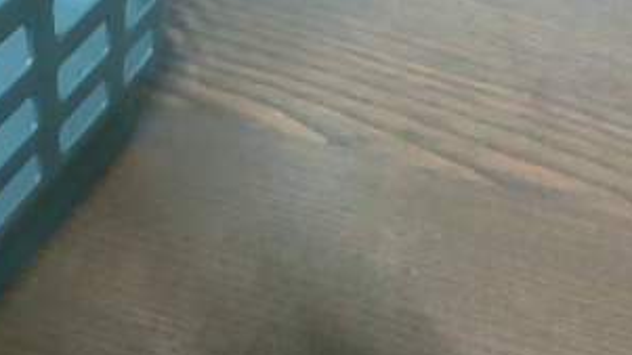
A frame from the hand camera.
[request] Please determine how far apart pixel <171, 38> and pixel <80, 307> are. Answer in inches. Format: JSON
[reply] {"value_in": 5.8}
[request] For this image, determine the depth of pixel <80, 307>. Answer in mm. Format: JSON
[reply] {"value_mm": 229}
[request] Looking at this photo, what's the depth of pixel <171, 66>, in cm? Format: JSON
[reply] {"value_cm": 31.6}
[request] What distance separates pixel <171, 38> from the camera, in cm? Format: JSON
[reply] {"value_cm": 32.8}
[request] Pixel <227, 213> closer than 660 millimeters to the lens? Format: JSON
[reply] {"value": true}
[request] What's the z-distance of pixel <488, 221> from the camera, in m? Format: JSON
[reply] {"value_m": 0.278}
